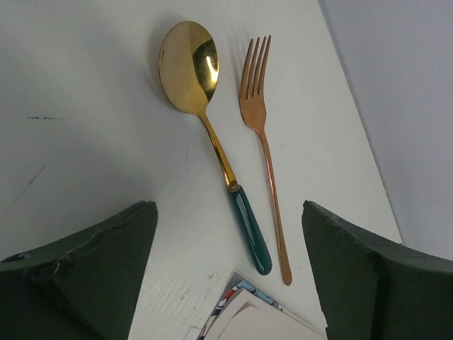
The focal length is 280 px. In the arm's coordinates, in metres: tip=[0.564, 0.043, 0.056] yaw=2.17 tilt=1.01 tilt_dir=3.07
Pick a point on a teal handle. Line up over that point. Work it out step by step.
Teal handle: pixel (244, 215)
Going straight down, the gripper lands at: (192, 196)
Gap right in the picture ≈ 0.038 m
Gap up in the picture ≈ -0.019 m
Picture right, in the arm's axes = (cos(yaw), sin(yaw)) = (cos(2.17), sin(2.17)) = (-0.564, 0.826)
Picture up, in the arm's axes = (-sin(yaw), cos(yaw)) = (-0.826, -0.564)
Move = gap right × picture right + gap up × picture up = 0.038 × (-0.564, 0.826) + (-0.019) × (-0.826, -0.564) = (-0.006, 0.042) m
Goal = tip + move = (0.564, 0.043) + (-0.006, 0.042) = (0.558, 0.085) m
Length of the move = √((-0.006)² + 0.042²) = 0.042 m
Lined up before the move (within 0.02 m)? 0.042 ≥ 0.02, so no
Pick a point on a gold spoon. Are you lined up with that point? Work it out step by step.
Gold spoon: pixel (187, 58)
Going straight down, the gripper lands at: (192, 196)
Gap right in the picture ≈ -0.013 m
Gap up in the picture ≈ 0.077 m
Picture right, in the arm's axes = (cos(yaw), sin(yaw)) = (cos(2.17), sin(2.17)) = (-0.564, 0.826)
Picture up, in the arm's axes = (-sin(yaw), cos(yaw)) = (-0.826, -0.564)
Move = gap right × picture right + gap up × picture up = -0.013 × (-0.564, 0.826) + 0.077 × (-0.826, -0.564) = (-0.056, -0.054) m
Goal = tip + move = (0.564, 0.043) + (-0.056, -0.054) = (0.508, -0.011) m
Length of the move = √((-0.056)² + (-0.054)²) = 0.078 m
Lined up (within 0.02 m)? 0.078 ≥ 0.02, so no
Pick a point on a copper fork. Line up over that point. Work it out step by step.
Copper fork: pixel (252, 105)
Going straight down, the gripper lands at: (192, 196)
Gap right in the picture ≈ 0.048 m
Gap up in the picture ≈ 0.057 m
Picture right, in the arm's axes = (cos(yaw), sin(yaw)) = (cos(2.17), sin(2.17)) = (-0.564, 0.826)
Picture up, in the arm's axes = (-sin(yaw), cos(yaw)) = (-0.826, -0.564)
Move = gap right × picture right + gap up × picture up = 0.048 × (-0.564, 0.826) + 0.057 × (-0.826, -0.564) = (-0.074, 0.007) m
Goal = tip + move = (0.564, 0.043) + (-0.074, 0.007) = (0.490, 0.050) m
Length of the move = √((-0.074)² + 0.007²) = 0.074 m
Lined up before the move (within 0.02 m)? 0.074 ≥ 0.02, so no
